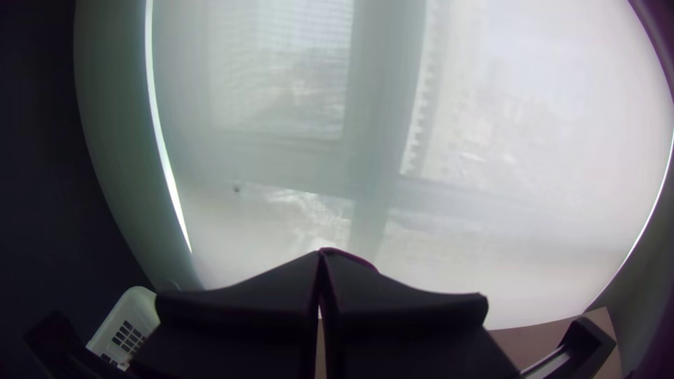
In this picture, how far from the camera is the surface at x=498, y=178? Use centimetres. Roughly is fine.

43 centimetres

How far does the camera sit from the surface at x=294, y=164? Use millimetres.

495 millimetres

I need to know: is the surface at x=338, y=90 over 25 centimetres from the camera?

Yes

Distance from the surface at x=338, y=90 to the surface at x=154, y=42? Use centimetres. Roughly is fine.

48 centimetres

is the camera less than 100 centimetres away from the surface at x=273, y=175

Yes

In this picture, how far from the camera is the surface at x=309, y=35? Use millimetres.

358 millimetres

